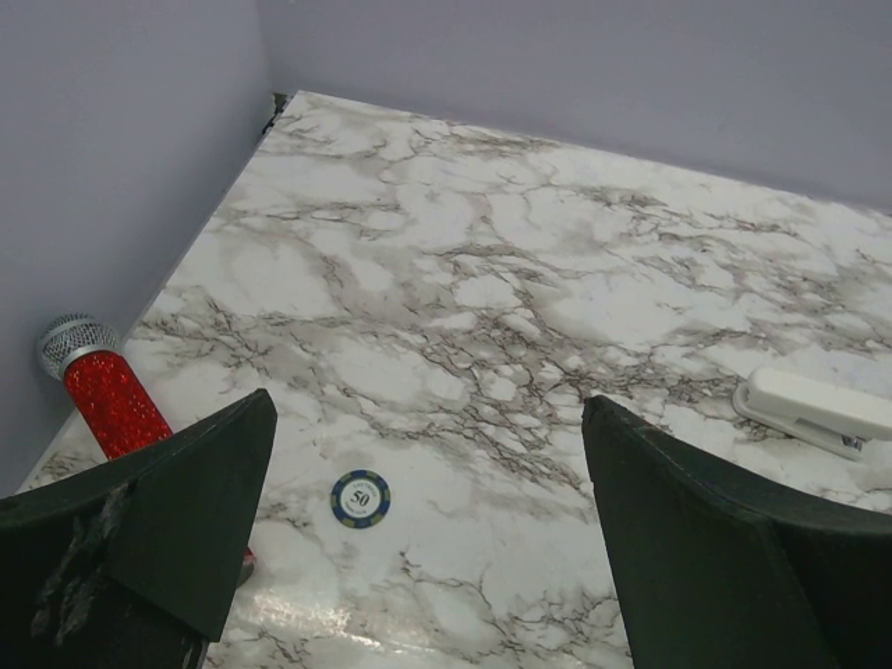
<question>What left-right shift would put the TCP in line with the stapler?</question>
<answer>Compared with the fingertips, the stapler sits off to the side by 29 cm to the right.</answer>
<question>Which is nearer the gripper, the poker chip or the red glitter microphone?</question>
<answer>If you compare the red glitter microphone and the poker chip, the one nearest the gripper jaws is the poker chip.</answer>
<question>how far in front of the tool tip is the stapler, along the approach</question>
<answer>Measured along the approach axis, the fingertips are short of the stapler by 13 cm.</answer>
